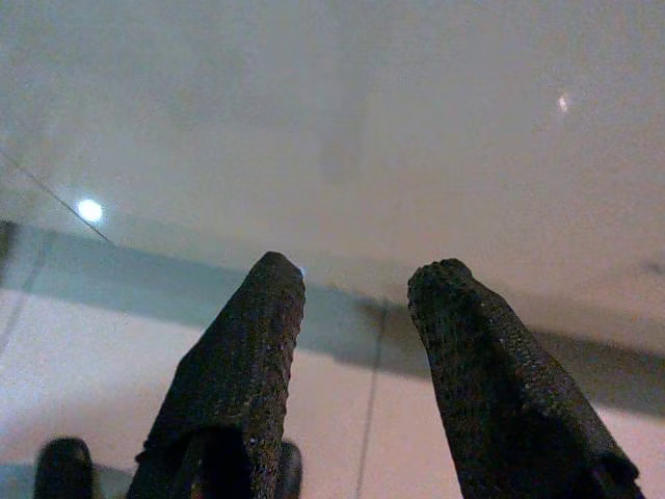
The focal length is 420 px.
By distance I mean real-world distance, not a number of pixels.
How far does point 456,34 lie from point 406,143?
0.068m

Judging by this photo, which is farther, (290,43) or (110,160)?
(110,160)

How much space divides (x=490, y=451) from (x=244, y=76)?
0.586ft

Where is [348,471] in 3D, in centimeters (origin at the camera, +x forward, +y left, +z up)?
(60.5, -2.3, -33.0)

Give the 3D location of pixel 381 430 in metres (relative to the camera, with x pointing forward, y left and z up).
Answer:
(0.625, -0.073, -0.280)

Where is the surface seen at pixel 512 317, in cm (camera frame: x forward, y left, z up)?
(7.3, -3.1, -1.3)

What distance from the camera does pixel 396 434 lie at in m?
0.625

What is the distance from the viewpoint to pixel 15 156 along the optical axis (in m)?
0.348

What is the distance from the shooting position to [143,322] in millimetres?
656

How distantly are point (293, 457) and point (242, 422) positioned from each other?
619mm

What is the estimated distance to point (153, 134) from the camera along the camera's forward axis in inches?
10.05

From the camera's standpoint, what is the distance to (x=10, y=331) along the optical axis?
64.3 centimetres

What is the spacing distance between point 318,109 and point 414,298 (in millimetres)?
127

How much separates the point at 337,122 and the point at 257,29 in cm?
5.9

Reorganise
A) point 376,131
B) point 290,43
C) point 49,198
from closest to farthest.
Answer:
point 290,43, point 376,131, point 49,198

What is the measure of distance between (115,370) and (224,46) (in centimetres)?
60.3

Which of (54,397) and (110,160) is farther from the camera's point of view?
(54,397)

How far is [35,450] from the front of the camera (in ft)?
1.948

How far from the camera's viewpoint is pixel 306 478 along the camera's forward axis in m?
0.599

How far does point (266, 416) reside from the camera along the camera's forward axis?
0.213ft

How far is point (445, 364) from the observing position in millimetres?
84

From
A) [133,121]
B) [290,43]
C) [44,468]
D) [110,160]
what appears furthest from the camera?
[44,468]
